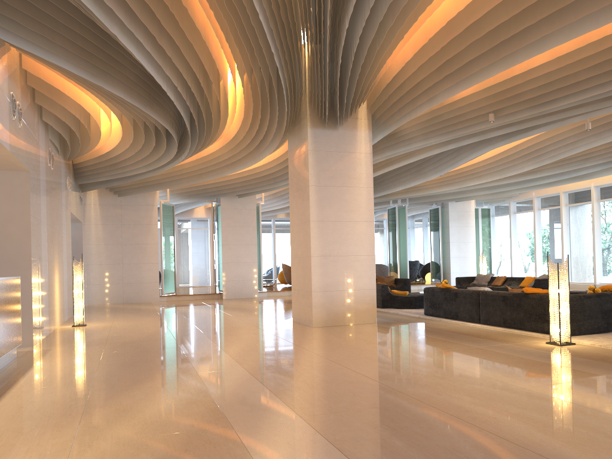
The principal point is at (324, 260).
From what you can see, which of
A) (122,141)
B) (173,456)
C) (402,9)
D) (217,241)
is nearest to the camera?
(173,456)

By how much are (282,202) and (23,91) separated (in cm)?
1383

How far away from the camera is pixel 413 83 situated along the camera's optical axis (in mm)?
7943

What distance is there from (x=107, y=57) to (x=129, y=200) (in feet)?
37.6

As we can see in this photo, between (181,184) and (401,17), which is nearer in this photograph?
(401,17)

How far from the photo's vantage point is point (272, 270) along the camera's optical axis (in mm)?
26834

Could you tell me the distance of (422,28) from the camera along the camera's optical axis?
6.91 meters

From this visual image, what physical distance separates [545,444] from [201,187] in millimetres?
16048

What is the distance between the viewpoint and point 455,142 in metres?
11.1

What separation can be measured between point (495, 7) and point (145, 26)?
3.95m

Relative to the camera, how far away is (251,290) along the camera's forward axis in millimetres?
18672

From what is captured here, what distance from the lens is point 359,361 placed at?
5.94m

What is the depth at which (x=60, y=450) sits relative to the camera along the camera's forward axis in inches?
128

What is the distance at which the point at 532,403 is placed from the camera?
404 centimetres

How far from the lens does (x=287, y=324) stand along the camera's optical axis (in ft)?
32.4

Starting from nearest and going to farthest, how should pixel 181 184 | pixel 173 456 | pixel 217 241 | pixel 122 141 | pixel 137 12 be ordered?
pixel 173 456 < pixel 137 12 < pixel 122 141 < pixel 181 184 < pixel 217 241

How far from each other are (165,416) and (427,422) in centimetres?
192

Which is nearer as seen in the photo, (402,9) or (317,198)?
(402,9)

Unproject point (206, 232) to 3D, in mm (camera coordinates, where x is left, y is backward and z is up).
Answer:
(5725, -25742, 1356)

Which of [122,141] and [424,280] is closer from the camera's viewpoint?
[122,141]

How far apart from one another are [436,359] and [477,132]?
6.15m

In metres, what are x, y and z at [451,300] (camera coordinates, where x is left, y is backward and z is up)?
(-2.36, -9.82, -0.76)

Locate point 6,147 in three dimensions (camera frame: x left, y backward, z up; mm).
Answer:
(3825, -6374, 1349)
